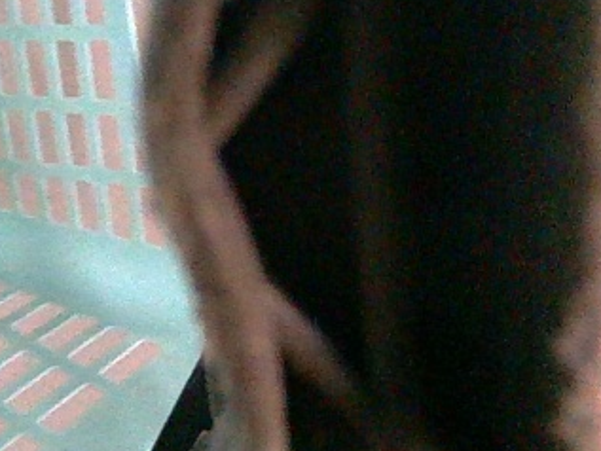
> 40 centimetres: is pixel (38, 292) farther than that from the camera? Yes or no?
No.
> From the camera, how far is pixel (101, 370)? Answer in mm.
256 millimetres.
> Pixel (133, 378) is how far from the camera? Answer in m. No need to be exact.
Depth: 0.25 metres.
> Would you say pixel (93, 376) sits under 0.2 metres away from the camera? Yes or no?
No.
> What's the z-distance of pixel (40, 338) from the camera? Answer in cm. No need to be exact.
Somewhere near 27 centimetres.
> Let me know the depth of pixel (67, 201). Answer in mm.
It's roughly 275 millimetres from the lens.
